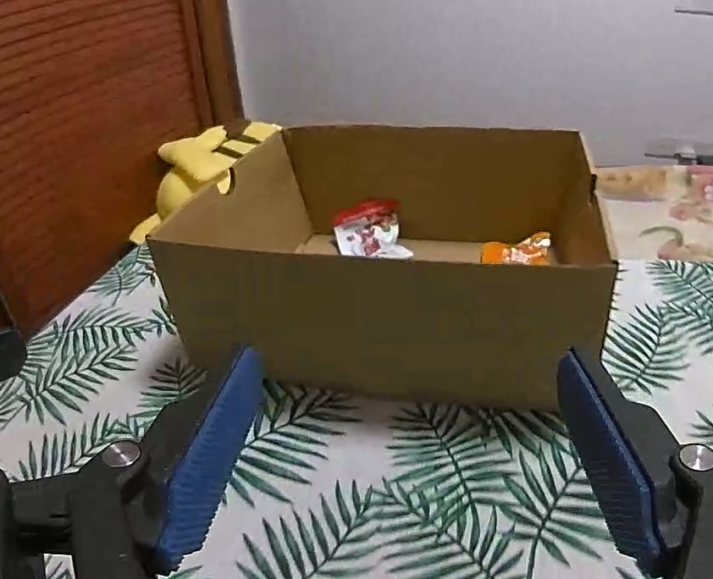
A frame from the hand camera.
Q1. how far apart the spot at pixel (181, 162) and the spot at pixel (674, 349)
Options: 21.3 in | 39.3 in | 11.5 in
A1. 39.3 in

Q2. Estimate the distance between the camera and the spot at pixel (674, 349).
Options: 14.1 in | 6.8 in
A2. 14.1 in

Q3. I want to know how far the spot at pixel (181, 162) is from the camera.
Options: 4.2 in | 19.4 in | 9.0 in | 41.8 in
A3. 41.8 in

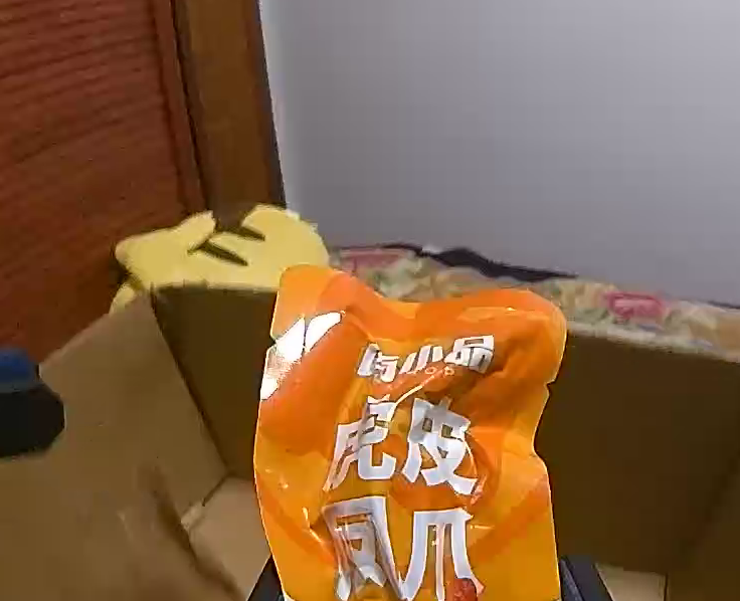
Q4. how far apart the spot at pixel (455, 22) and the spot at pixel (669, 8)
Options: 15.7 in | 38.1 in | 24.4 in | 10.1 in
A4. 24.4 in

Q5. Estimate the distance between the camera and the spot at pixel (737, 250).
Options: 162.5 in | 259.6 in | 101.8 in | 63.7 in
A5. 63.7 in

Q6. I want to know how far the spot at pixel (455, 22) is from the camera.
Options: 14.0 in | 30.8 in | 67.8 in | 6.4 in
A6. 67.8 in

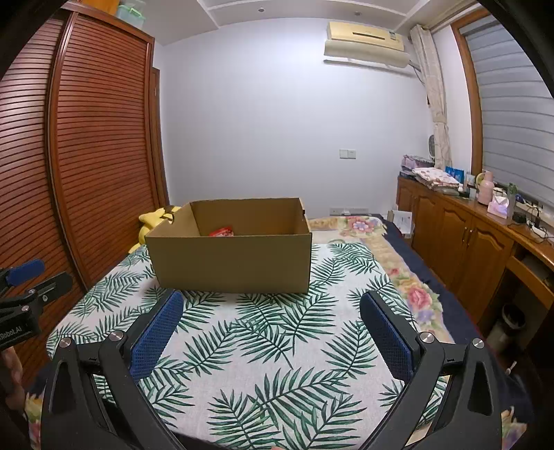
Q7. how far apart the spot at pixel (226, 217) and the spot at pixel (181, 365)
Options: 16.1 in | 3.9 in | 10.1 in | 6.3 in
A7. 16.1 in

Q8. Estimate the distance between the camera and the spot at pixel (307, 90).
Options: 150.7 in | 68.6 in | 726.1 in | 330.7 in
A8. 68.6 in

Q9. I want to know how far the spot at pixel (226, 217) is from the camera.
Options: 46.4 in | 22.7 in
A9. 22.7 in

